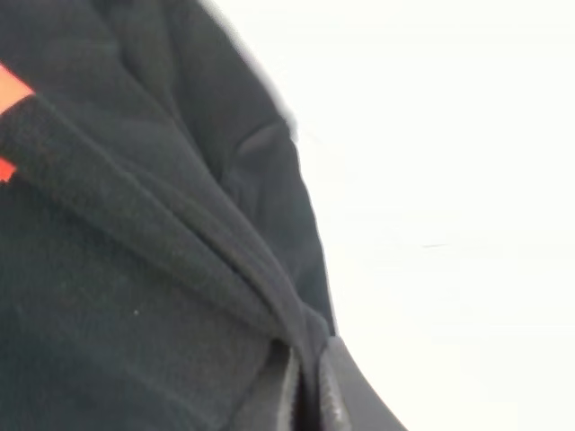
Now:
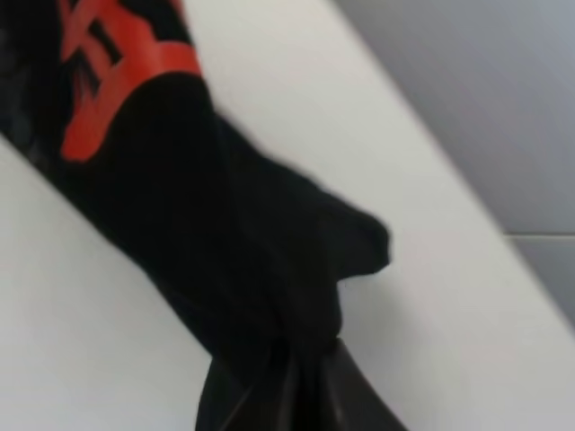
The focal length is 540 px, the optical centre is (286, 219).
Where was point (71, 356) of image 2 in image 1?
out of view
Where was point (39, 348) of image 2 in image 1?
out of view
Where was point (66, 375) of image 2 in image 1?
out of view
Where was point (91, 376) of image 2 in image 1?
out of view
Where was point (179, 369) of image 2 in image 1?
out of view
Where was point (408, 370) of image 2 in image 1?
out of view
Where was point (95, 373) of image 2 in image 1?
out of view
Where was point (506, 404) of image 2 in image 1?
out of view
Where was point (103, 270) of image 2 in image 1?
out of view
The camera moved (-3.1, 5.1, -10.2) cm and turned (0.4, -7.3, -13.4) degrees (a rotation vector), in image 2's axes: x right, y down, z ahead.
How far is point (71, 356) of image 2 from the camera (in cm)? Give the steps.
In image 1: out of view, so can't triangulate
Depth ≈ 33.5 cm
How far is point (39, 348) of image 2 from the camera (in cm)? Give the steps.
In image 1: out of view, so can't triangulate
Depth ≈ 32.8 cm
